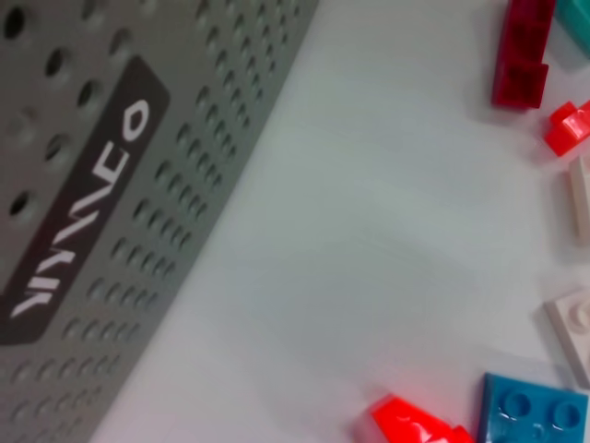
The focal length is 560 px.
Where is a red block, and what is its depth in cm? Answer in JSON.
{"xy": [521, 73], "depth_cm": 20.9}
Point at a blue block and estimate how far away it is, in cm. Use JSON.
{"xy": [521, 411], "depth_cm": 18.4}
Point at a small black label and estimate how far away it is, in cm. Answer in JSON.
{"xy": [64, 240], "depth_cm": 10.6}
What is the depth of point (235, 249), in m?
0.208
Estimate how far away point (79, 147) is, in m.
0.096
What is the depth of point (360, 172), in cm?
21.2
